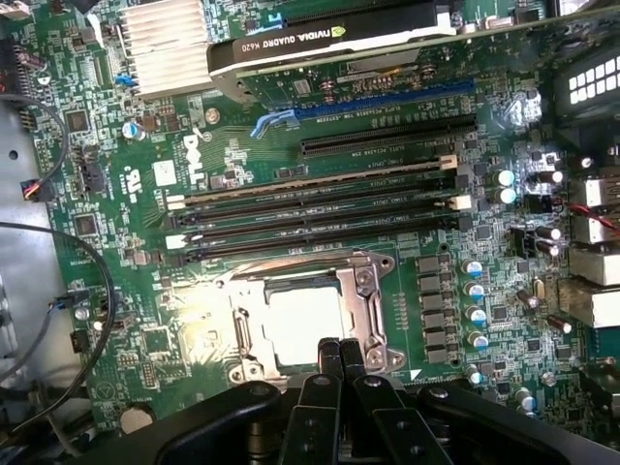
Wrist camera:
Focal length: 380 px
larger camera distance the cpu at (x=303, y=324) or the surface at (x=60, y=419): The surface at (x=60, y=419).
camera proximity the finned heatsink at (x=164, y=45) vs the black graphics card at (x=329, y=37): The black graphics card.
nearer the camera, the surface at (x=603, y=261) or the surface at (x=135, y=202): The surface at (x=603, y=261).
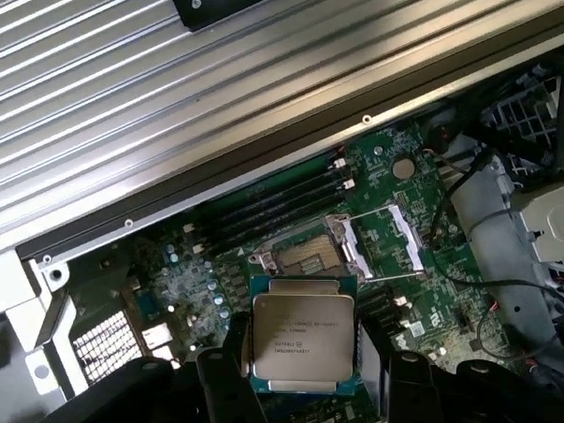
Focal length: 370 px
larger camera distance the surface at (x=557, y=28) or the open cpu socket at (x=310, y=259): The open cpu socket at (x=310, y=259).
camera proximity the surface at (x=476, y=116) vs the surface at (x=521, y=196): The surface at (x=521, y=196).
nearer the camera, the surface at (x=541, y=28) or the surface at (x=108, y=39): The surface at (x=541, y=28).
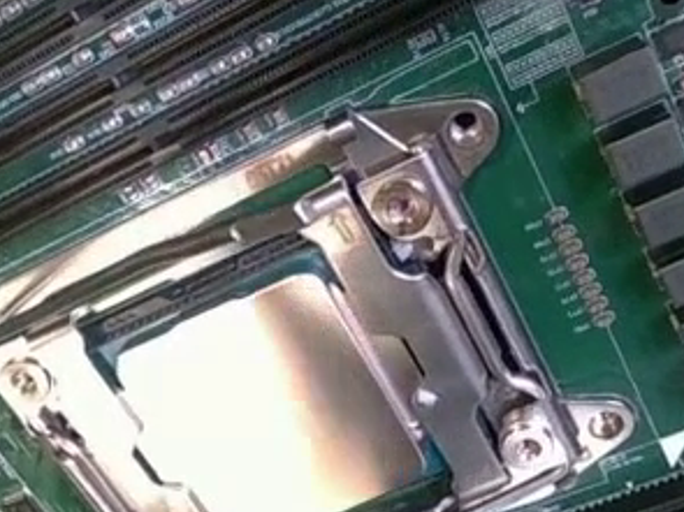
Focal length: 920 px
larger camera distance the surface at (x=671, y=116) or the surface at (x=77, y=455): The surface at (x=77, y=455).
nearer the camera, the surface at (x=673, y=397) or the surface at (x=471, y=49): The surface at (x=471, y=49).
